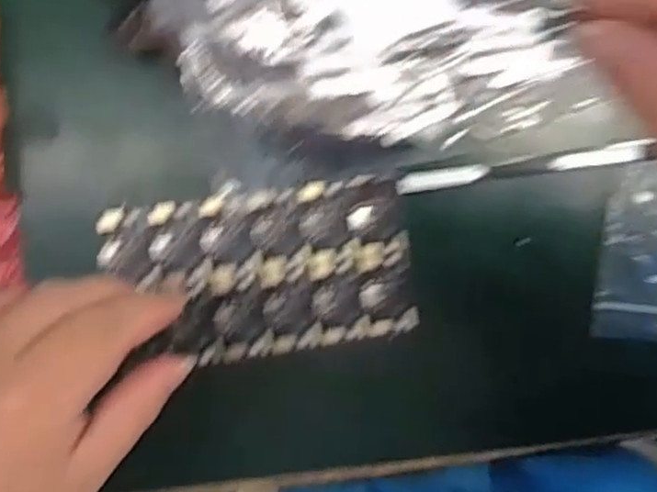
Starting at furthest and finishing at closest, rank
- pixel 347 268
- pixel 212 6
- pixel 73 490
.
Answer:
pixel 347 268, pixel 212 6, pixel 73 490

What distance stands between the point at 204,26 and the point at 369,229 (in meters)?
0.12

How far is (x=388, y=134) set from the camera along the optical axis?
1.069 ft

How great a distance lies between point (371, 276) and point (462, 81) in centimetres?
9.7

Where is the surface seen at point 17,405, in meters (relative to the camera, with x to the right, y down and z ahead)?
(-0.086, 0.044, 0.200)

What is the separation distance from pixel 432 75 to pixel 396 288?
0.321 feet

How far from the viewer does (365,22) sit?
319mm

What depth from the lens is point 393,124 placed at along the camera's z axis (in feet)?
1.07

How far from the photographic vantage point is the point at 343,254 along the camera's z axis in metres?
0.33

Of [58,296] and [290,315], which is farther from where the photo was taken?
[290,315]

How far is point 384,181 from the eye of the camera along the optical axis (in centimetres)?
33.0

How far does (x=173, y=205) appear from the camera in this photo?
0.32m

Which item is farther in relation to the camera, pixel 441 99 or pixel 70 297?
pixel 441 99

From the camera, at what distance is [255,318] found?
329 millimetres

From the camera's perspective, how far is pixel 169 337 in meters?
0.33

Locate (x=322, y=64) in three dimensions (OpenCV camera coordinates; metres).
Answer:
(-0.003, -0.079, 0.315)

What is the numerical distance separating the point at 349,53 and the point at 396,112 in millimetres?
33

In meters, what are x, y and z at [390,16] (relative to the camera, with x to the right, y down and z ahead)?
(0.028, -0.101, 0.320)

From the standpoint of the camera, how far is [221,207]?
325mm

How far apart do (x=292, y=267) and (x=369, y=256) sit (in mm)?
36

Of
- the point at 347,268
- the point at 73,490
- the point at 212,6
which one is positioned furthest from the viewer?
the point at 347,268

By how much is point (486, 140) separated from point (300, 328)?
120 mm

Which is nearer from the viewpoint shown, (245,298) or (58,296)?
(58,296)
